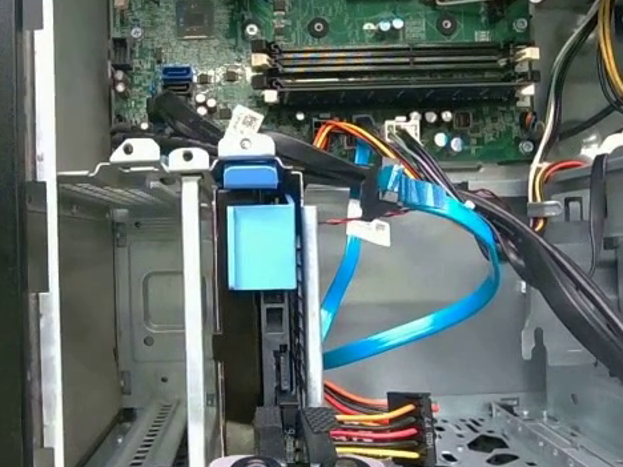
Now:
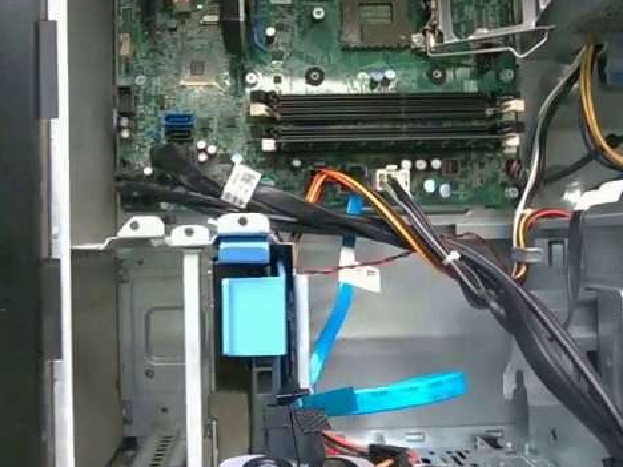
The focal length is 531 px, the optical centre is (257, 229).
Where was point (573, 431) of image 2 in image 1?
[593, 394]
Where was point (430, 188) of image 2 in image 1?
[441, 142]
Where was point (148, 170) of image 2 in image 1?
[144, 126]
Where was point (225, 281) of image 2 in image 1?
[229, 208]
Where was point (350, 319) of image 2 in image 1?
[359, 281]
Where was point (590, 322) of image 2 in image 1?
[610, 283]
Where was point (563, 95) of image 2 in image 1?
[579, 45]
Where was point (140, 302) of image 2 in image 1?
[138, 267]
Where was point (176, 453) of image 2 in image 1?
[176, 419]
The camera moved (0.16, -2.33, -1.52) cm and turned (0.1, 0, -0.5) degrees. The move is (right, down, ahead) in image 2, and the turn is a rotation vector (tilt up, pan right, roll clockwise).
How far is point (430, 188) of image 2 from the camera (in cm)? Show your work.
In image 1: (441, 142)
Lens distortion: small
With the camera's turn undone = (441, 142) rotated by (-0.1, 0, 0.5) degrees = (442, 145)
Parallax in y = 145 - 188 = -43 px
Pixels from centre = 145 - 229 = -84 px
Depth = (focal length · move down - pixels from centre · move ahead) / parallax = (531 · (-2.33) - (-84) · (-1.52)) / (-43) = (-1237.23 - 127.68) / (-43) = -1364.91 / (-43) = 31.7 cm
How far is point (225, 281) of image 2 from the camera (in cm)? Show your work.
In image 1: (229, 208)
Lens distortion: small
With the camera's turn undone = (229, 208) rotated by (-0.1, 0, 0.5) degrees = (229, 209)
Parallax in y = 209 - 281 = -72 px
Pixels from centre = 209 - 229 = -20 px
Depth = (focal length · move down - pixels from centre · move ahead) / parallax = (531 · (-2.33) - (-20) · (-1.52)) / (-72) = (-1237.23 - 30.4) / (-72) = -1267.63 / (-72) = 17.6 cm
